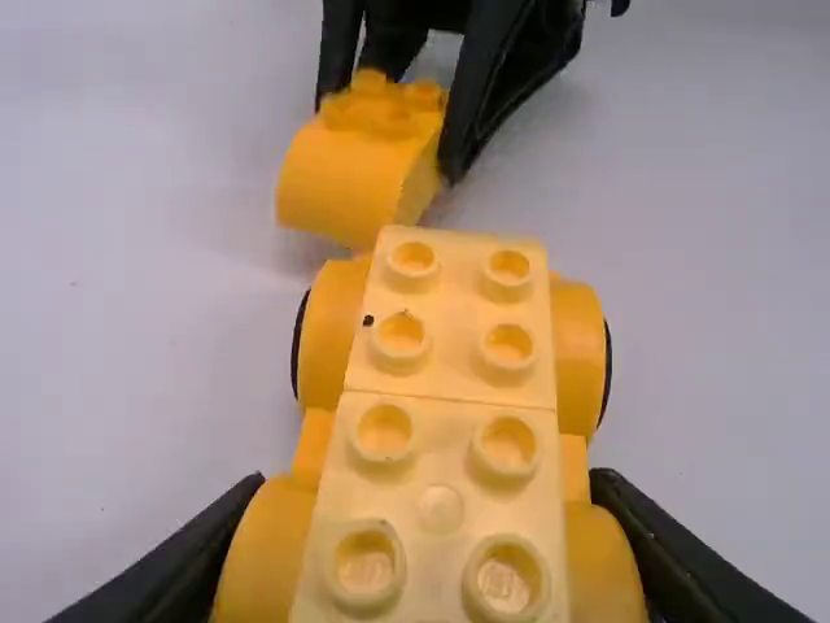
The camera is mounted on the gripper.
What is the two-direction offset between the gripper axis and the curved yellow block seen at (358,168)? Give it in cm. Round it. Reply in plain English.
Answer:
2 centimeters to the left and 5 centimeters up in the gripper's own frame.
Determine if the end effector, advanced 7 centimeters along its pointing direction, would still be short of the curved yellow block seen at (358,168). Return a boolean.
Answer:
false
